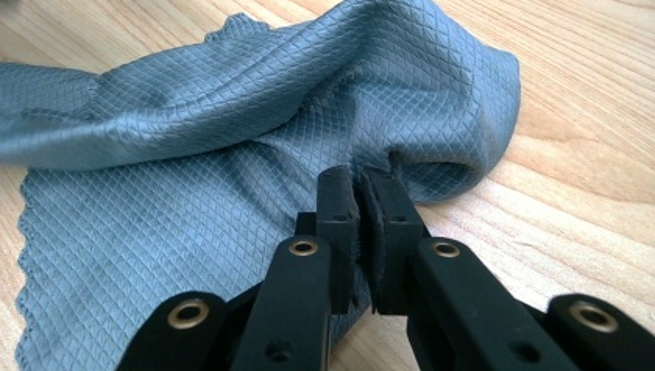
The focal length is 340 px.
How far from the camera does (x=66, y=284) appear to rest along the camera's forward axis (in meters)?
0.094

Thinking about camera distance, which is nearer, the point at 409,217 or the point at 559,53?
the point at 409,217

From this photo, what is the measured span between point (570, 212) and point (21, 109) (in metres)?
0.188

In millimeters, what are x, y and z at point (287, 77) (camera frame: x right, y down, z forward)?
(-11, -30, 94)

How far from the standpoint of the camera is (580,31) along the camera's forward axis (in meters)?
0.155

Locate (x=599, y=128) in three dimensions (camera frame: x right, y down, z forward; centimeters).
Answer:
(10.6, -2.2, 13.1)

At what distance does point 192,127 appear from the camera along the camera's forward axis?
96mm

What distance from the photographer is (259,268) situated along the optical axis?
3.53 inches

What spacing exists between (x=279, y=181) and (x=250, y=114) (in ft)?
0.070

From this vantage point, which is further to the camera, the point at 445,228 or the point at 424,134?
the point at 445,228

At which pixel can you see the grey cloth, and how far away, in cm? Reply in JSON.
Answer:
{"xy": [233, 155], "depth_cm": 10.5}

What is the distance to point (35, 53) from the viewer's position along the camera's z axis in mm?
147

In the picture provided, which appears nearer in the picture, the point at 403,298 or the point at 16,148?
the point at 403,298

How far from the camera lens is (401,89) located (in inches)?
3.64

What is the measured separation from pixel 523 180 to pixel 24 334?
16.5cm

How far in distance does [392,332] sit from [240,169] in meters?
0.066

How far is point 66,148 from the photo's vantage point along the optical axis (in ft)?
0.324

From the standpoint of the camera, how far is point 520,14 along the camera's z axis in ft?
0.525
